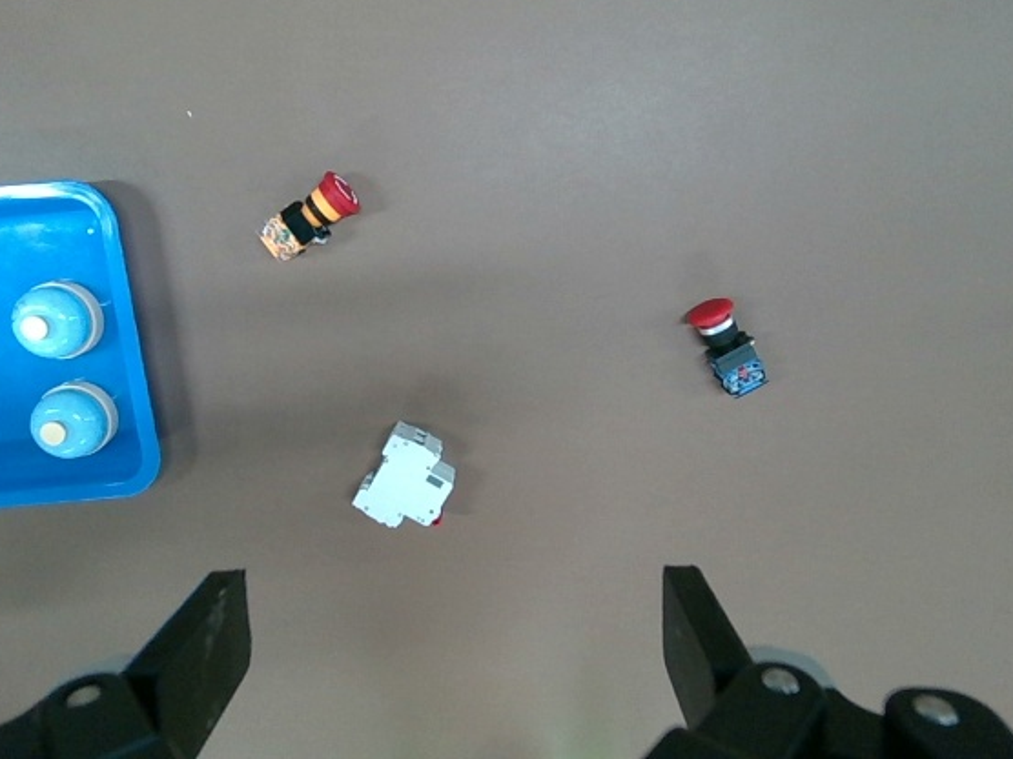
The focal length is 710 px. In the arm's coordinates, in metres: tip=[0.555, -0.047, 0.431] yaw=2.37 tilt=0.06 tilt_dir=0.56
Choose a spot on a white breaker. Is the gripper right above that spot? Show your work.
White breaker: at (410, 485)
Spot straight below the gripper: (491, 304)
Gap right in the picture ≈ -0.068 m
Gap up in the picture ≈ -0.146 m
Picture right, in the arm's axes = (cos(yaw), sin(yaw)) = (cos(2.37), sin(2.37)) = (-0.717, 0.697)
Picture up, in the arm's axes = (-sin(yaw), cos(yaw)) = (-0.697, -0.717)
Move = gap right · picture right + gap up · picture up = -0.068 · (-0.717, 0.697) + (-0.146) · (-0.697, -0.717) = (0.151, 0.057) m
Goal = tip + move = (0.555, -0.047) + (0.151, 0.057) = (0.706, 0.010) m
Length of the move = √(0.151² + 0.057²) = 0.161 m
Lined up (within 0.02 m)? 0.161 ≥ 0.02, so no
